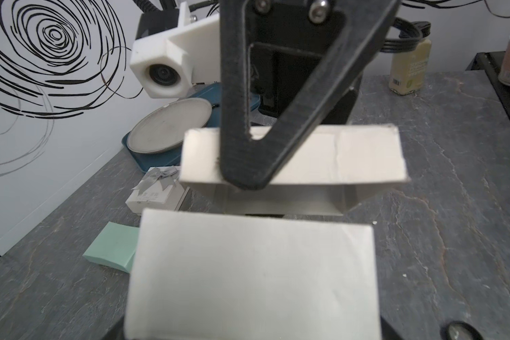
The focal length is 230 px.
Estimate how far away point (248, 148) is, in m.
0.075
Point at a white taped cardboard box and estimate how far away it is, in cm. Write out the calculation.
Position in the image: (244, 286)
Edges: (130, 280), (377, 297)
Span in pixels = √((377 - 130)² + (297 - 280)²) = 248 px
Actual span ≈ 7.2 cm
Distance = focal length · actual span / span in pixels = 230 · 7.2 / 248 = 6.7 cm
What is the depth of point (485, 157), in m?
0.294
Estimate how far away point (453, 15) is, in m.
0.441
